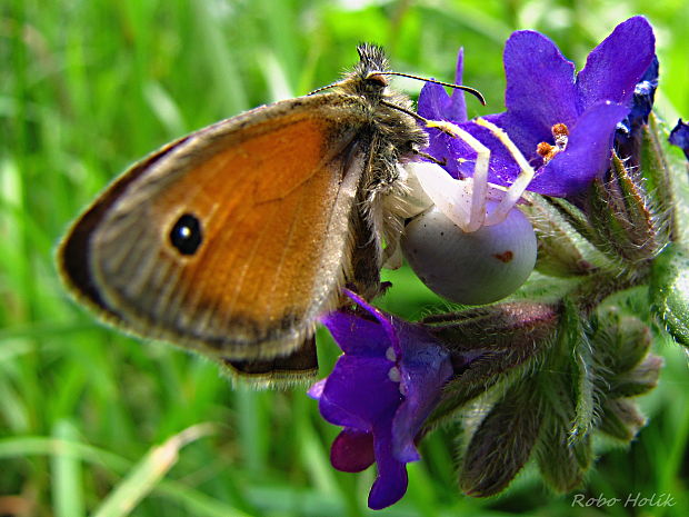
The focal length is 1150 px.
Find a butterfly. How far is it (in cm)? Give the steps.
Pixel: (253, 225)
Endpoints: (100, 315), (467, 88)
Apparent size = √((467 - 100)² + (315 - 88)²) = 432 px
Real size ≈ 2.0 cm
Distance = focal length × real size / apparent size = 1150 × 2.0 / 432 = 5.3 cm
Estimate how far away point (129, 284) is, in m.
0.049
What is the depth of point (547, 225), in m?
0.059
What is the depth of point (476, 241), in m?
0.053
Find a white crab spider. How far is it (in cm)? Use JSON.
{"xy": [470, 227], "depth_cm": 5.3}
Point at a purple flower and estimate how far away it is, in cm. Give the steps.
Pixel: (550, 110)
Endpoints: (441, 159), (652, 59)
Apparent size = √((652 - 441)² + (159 - 59)²) = 233 px
Real size ≈ 1.1 cm
Distance = focal length × real size / apparent size = 1150 × 1.1 / 233 = 5.4 cm
